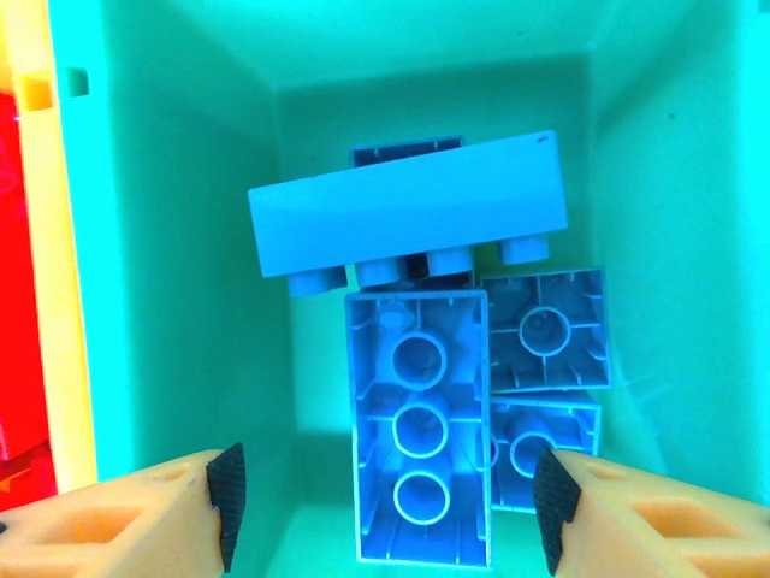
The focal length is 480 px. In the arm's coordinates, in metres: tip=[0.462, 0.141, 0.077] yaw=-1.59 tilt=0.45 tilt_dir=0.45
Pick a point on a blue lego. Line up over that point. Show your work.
Blue lego: at (418, 348)
Going straight down, the gripper lands at: (403, 441)
Error right in the picture ≈ 0.003 m
Error up in the picture ≈ 0.020 m
Picture right, in the arm's axes = (cos(yaw), sin(yaw)) = (cos(-1.59), sin(-1.59)) = (-0.019, -1.000)
Picture up, in the arm's axes = (-sin(yaw), cos(yaw)) = (1.000, -0.019)
Move = error right * picture right + error up * picture up = 0.003 * (-0.019, -1.000) + 0.020 * (1.000, -0.019) = (0.020, -0.003) m
Target = tip + move = (0.462, 0.141) + (0.020, -0.003) = (0.482, 0.138) m
Length of the move = sqrt(0.020^2 + (-0.003)^2) = 0.02022 m
Already lined up (within 0.02 m)? 0.02022 >= 0.02, so no
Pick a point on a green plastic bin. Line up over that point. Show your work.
Green plastic bin: at (199, 101)
Going straight down, the gripper lands at: (403, 441)
Error right in the picture ≈ -0.052 m
Error up in the picture ≈ 0.081 m
Picture right, in the arm's axes = (cos(yaw), sin(yaw)) = (cos(-1.59), sin(-1.59)) = (-0.019, -1.000)
Picture up, in the arm's axes = (-sin(yaw), cos(yaw)) = (1.000, -0.019)
Move = error right * picture right + error up * picture up = -0.052 * (-0.019, -1.000) + 0.081 * (1.000, -0.019) = (0.082, 0.050) m
Target = tip + move = (0.462, 0.141) + (0.082, 0.050) = (0.544, 0.191) m
Length of the move = sqrt(0.082^2 + 0.050^2) = 0.096 m
Already lined up (within 0.02 m)? 0.096 >= 0.02, so no
